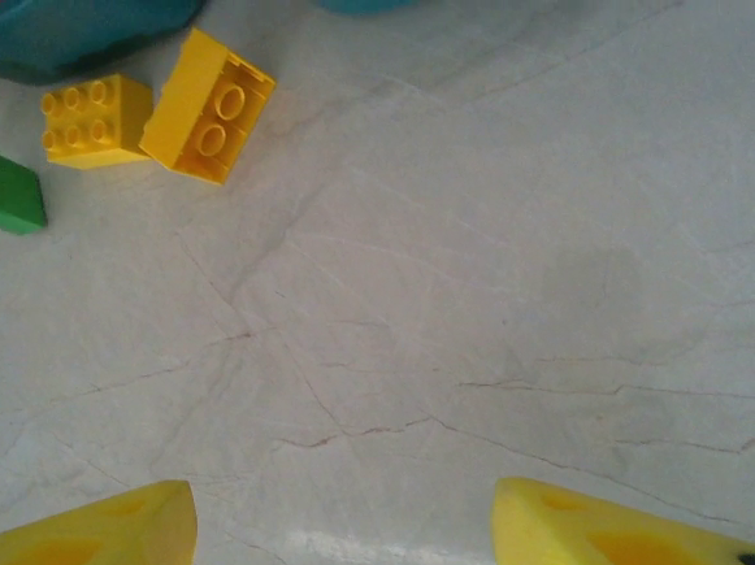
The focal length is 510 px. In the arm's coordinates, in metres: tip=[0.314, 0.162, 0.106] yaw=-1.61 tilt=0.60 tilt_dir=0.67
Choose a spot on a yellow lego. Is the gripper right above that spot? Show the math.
Yellow lego: pixel (207, 111)
Where the gripper would land: (451, 409)
Error right in the picture ≈ -0.083 m
Error up in the picture ≈ 0.109 m
Picture right, in the arm's axes = (cos(yaw), sin(yaw)) = (cos(-1.61), sin(-1.61)) = (-0.039, -0.999)
Picture up, in the arm's axes = (-sin(yaw), cos(yaw)) = (0.999, -0.039)
Move = error right × picture right + error up × picture up = -0.083 × (-0.039, -0.999) + 0.109 × (0.999, -0.039) = (0.112, 0.079) m
Target = tip + move = (0.314, 0.162) + (0.112, 0.079) = (0.426, 0.241) m
Distance to move = √(0.112² + 0.079²) = 0.137 m
Lined up (within 0.02 m)? 0.137 ≥ 0.02, so no
